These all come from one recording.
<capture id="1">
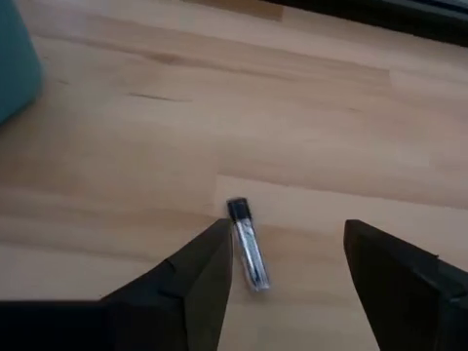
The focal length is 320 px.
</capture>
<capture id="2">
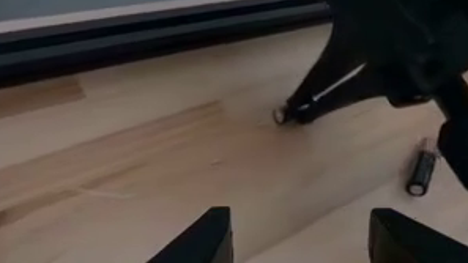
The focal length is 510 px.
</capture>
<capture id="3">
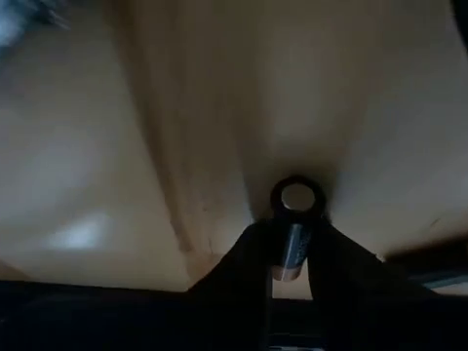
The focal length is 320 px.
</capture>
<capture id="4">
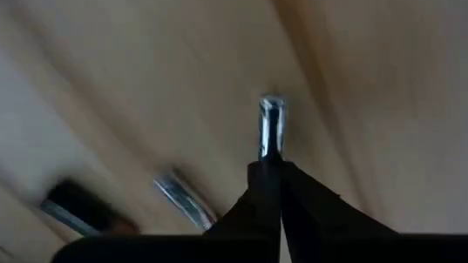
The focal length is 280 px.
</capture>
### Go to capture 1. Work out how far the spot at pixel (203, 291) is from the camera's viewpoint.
The spot at pixel (203, 291) has a depth from the camera of 7.1 centimeters.

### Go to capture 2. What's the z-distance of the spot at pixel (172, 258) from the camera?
The spot at pixel (172, 258) has a depth from the camera of 7.9 centimeters.

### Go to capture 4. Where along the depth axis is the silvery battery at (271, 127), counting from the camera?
By my estimate, the silvery battery at (271, 127) is 10.6 centimeters from the camera.

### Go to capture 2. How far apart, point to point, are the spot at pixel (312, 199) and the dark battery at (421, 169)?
The segment joining the spot at pixel (312, 199) and the dark battery at (421, 169) has a length of 9.1 centimeters.

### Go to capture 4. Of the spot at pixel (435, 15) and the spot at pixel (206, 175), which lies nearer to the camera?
Between the spot at pixel (435, 15) and the spot at pixel (206, 175), the one more in the foreground is the spot at pixel (435, 15).

